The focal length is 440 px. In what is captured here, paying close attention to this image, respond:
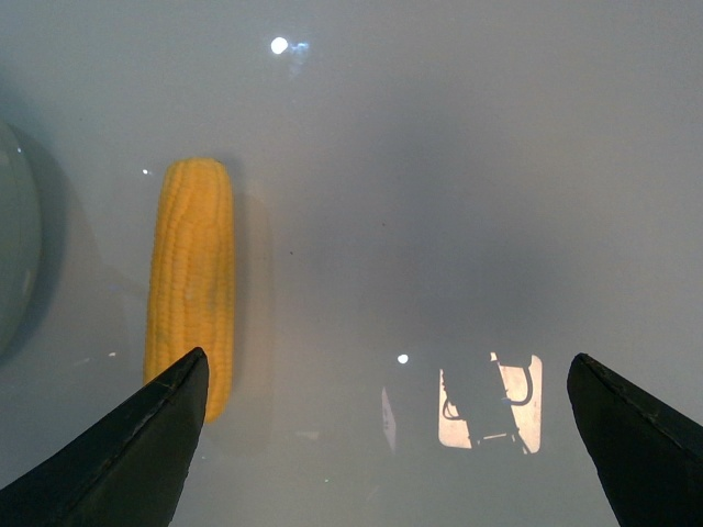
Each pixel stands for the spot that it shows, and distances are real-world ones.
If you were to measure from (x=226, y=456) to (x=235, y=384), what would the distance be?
0.048 metres

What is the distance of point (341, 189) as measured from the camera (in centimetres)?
28.0

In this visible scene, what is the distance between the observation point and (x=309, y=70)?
0.945 feet

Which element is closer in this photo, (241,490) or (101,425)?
(101,425)

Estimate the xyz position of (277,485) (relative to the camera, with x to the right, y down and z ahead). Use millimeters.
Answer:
(-48, 140, 280)

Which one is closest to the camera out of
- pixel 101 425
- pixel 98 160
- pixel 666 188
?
pixel 101 425

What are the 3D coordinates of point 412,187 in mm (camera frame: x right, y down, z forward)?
(38, -50, 271)

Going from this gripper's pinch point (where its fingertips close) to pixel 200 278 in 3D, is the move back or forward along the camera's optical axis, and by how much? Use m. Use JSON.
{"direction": "forward", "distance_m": 0.143}

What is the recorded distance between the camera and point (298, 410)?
27.8 centimetres

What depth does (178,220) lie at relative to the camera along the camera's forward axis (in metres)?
0.245

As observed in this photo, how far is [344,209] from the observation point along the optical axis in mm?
278

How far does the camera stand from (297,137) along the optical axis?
0.287 metres

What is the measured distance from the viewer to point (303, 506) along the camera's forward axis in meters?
0.276

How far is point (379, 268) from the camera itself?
0.894 feet

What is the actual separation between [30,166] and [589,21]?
397 mm

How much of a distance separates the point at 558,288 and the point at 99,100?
0.341 m

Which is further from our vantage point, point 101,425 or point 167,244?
point 167,244

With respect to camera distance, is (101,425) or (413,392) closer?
(101,425)

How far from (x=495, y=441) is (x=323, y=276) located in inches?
5.62

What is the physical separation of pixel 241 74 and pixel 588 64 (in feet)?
0.719

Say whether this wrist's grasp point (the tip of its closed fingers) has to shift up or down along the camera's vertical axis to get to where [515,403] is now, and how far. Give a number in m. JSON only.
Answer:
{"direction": "down", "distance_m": 0.056}

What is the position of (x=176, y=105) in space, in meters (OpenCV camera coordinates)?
(-0.123, -0.115, 0.306)

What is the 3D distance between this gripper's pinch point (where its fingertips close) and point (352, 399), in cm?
18.2

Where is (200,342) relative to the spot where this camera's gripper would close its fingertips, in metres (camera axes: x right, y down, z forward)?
(-0.092, 0.019, 0.143)

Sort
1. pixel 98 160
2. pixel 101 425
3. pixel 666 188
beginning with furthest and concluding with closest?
pixel 98 160 > pixel 666 188 > pixel 101 425

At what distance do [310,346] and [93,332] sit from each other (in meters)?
0.162

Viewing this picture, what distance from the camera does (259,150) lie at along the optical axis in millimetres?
291
